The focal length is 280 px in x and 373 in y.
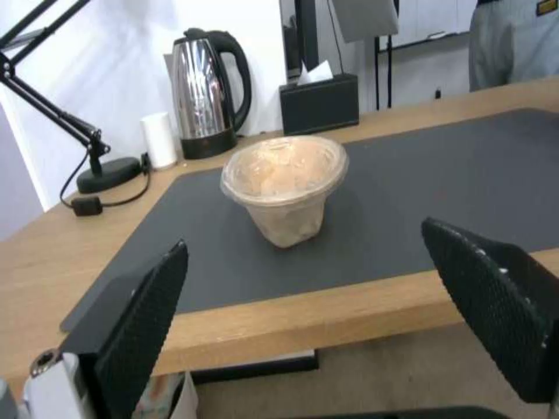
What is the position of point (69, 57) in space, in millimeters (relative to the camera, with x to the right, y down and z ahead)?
(-594, -332, 799)

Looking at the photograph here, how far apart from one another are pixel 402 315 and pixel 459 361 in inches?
45.32

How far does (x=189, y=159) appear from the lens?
74.2 centimetres

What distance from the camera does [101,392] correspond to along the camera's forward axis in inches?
2.59

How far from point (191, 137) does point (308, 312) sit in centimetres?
58.2

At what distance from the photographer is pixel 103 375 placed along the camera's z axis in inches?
2.58

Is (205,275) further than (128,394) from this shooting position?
Yes

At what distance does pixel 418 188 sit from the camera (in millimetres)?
384

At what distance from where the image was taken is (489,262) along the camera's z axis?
3.37 inches

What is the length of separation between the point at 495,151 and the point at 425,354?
912 mm

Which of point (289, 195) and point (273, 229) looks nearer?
point (289, 195)

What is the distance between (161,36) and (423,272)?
0.816 m

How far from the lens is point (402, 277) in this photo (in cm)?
24.6

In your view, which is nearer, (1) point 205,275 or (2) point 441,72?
(1) point 205,275

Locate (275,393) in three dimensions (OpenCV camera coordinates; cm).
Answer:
(-1.1, 52.7, 109.4)

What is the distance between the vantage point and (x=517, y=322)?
7.6 cm

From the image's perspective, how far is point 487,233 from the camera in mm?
276
